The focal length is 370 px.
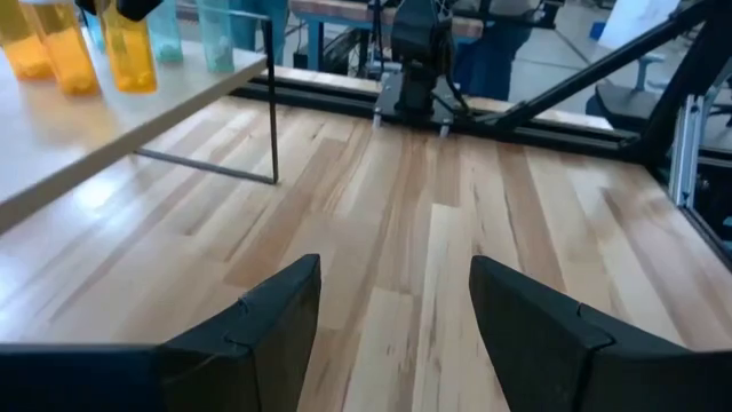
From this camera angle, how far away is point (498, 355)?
9.0 cm

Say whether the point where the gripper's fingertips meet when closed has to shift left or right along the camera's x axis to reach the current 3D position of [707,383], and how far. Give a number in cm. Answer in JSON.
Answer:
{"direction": "right", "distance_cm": 2.9}

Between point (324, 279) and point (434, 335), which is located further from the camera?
point (324, 279)

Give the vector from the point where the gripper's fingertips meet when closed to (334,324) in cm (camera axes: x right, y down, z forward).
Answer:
(-3.7, 7.3, 18.5)

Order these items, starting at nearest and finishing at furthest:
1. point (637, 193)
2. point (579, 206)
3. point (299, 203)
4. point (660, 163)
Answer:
point (299, 203) → point (579, 206) → point (637, 193) → point (660, 163)

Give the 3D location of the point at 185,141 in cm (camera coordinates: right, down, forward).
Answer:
(-24.9, -9.2, 50.2)

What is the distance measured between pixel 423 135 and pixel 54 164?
479mm

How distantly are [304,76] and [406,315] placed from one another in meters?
0.584

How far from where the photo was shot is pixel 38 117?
0.219 metres

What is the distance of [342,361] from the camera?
0.270m

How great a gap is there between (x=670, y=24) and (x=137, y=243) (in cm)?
65.9

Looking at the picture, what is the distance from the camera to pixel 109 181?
414mm

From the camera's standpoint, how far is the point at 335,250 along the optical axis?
1.186ft

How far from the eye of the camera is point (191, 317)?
0.287 metres

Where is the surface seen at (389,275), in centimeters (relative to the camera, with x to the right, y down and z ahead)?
(1.9, 6.1, 34.1)

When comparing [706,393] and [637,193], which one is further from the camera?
[637,193]

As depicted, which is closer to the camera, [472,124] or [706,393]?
[706,393]

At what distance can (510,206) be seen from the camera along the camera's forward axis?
0.447 m

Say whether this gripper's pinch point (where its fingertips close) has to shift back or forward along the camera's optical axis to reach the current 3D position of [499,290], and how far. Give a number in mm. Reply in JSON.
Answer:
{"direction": "back", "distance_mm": 21}

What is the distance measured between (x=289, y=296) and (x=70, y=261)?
34.6 centimetres

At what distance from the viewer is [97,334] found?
0.268 m

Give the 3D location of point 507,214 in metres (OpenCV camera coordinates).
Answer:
(0.162, 0.006, 0.433)

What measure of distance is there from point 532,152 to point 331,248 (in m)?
0.378

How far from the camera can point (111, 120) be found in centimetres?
22.4

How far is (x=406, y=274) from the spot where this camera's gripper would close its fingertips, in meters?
0.240

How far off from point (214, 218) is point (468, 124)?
0.406 m

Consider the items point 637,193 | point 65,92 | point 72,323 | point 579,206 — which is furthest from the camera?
point 637,193
